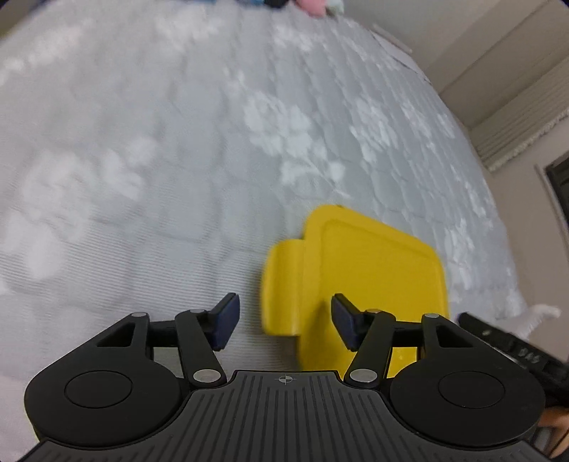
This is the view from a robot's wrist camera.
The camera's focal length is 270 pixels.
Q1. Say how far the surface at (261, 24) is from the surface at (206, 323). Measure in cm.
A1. 61.5 centimeters

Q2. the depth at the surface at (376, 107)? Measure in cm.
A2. 49.4 centimeters

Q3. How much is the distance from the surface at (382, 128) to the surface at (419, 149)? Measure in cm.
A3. 12.3 centimeters

